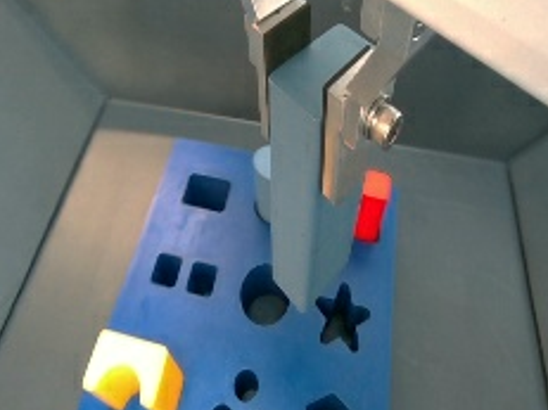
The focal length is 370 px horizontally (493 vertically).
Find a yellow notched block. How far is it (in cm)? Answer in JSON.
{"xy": [122, 366], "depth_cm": 24.0}
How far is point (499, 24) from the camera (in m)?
0.065
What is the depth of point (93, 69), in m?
0.452
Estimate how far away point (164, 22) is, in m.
0.411
